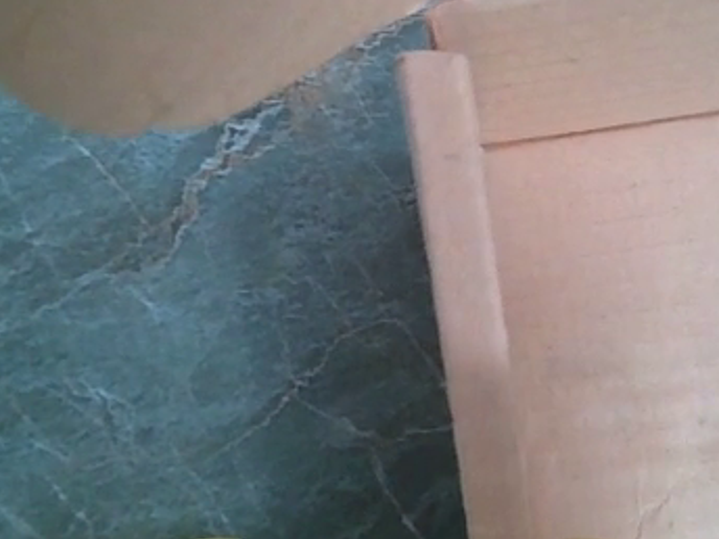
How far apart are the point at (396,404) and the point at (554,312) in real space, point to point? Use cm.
2.9
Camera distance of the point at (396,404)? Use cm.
10.7
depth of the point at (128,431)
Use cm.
9.5
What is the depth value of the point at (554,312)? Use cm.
11.9
